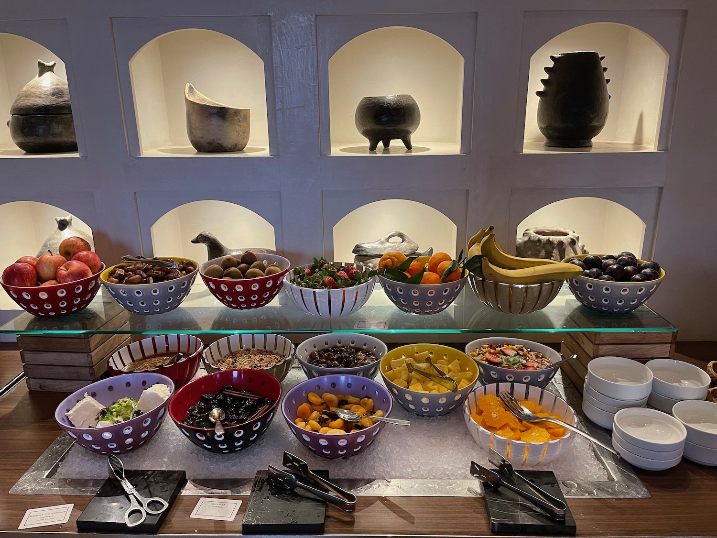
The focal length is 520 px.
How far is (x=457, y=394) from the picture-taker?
1272mm

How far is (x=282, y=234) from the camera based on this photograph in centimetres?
170

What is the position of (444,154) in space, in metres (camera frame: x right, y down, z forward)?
(0.27, -0.36, 1.62)

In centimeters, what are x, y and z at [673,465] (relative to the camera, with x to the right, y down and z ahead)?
(70, 43, 115)

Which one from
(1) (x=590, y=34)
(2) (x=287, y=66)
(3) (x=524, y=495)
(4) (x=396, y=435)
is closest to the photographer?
(3) (x=524, y=495)

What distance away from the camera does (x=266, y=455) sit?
4.04 feet

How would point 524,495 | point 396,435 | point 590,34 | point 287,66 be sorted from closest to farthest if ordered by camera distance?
1. point 524,495
2. point 396,435
3. point 287,66
4. point 590,34

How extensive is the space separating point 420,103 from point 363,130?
404 mm

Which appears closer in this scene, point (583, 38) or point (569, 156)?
point (569, 156)

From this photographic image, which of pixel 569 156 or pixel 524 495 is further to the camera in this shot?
pixel 569 156

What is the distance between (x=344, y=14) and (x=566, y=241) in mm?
954

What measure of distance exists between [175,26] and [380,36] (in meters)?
0.75

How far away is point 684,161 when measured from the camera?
1595 mm

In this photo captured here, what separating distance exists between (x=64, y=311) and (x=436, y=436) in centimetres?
100

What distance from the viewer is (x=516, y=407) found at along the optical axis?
4.08ft

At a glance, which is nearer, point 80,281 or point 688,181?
point 80,281

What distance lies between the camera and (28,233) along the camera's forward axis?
2164 mm

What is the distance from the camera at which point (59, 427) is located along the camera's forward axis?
1.36 meters

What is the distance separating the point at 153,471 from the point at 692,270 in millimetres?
1704

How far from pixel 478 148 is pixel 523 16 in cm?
38

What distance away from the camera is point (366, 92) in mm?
1994

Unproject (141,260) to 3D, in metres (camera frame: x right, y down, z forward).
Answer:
(-0.61, -0.02, 1.46)

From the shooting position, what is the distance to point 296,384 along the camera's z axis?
146cm
